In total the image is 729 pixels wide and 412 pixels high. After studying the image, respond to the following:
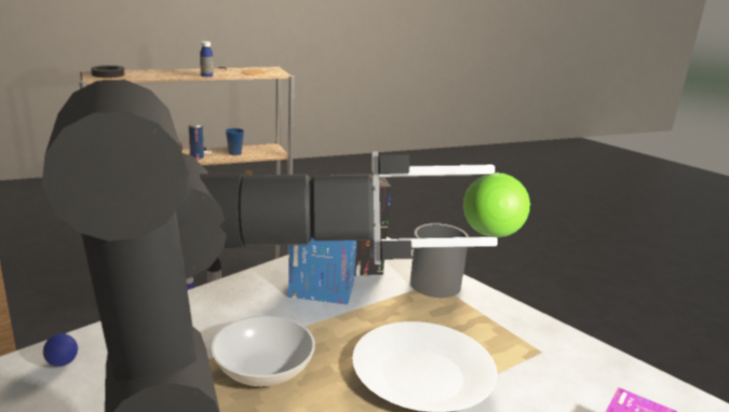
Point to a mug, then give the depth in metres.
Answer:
(437, 262), 1.003 metres

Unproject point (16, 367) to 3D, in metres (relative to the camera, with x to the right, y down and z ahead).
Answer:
(-0.455, 0.211, 0.794)

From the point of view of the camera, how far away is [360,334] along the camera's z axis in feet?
3.00

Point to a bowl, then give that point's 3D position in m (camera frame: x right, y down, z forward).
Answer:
(262, 349), at (-0.141, 0.200, 0.857)

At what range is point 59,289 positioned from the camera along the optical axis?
2621 mm

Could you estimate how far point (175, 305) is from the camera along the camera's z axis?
0.49 metres

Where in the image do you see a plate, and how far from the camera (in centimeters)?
[424,367], 84.9 centimeters

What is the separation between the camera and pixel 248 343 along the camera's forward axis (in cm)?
85.7

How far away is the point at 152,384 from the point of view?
0.49 metres

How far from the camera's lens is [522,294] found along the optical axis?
9.353 feet

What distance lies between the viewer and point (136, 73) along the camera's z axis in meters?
2.20

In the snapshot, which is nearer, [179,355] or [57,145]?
[57,145]

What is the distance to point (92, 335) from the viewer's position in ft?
2.84

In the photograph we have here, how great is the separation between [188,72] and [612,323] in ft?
6.60

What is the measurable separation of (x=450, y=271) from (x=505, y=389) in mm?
234

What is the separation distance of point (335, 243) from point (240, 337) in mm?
202

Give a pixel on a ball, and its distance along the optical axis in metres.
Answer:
(59,349), 0.780 metres

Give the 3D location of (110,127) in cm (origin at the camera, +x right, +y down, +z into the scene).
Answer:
(-16.6, -5.1, 39.9)
